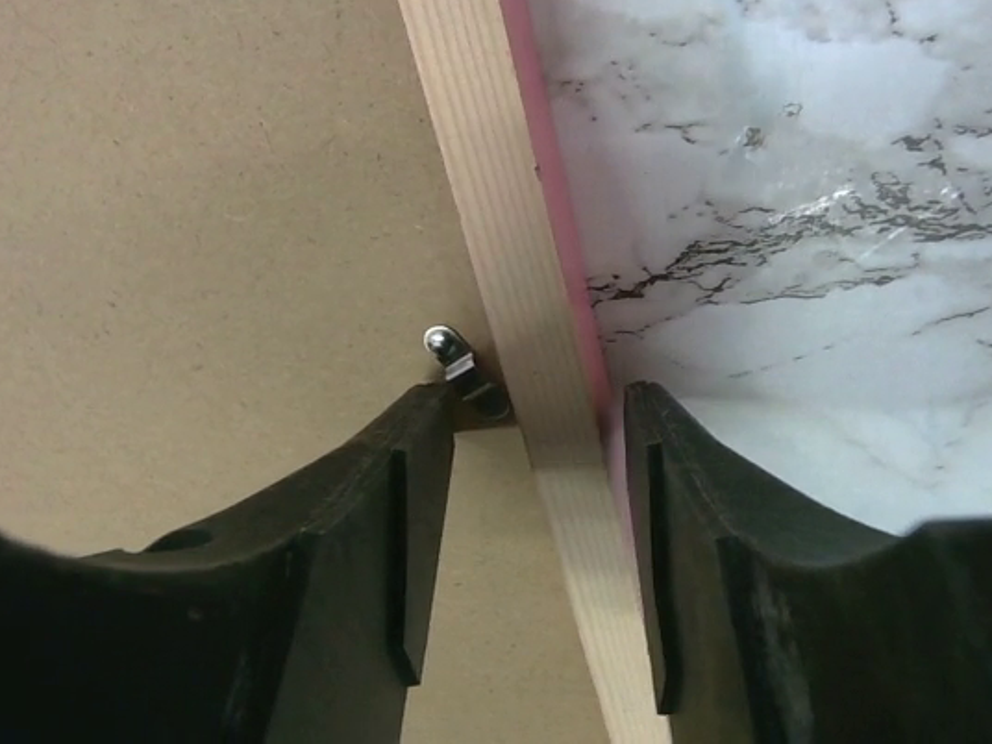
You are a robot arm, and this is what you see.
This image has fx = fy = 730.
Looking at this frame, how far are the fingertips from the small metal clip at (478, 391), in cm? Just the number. 1.4
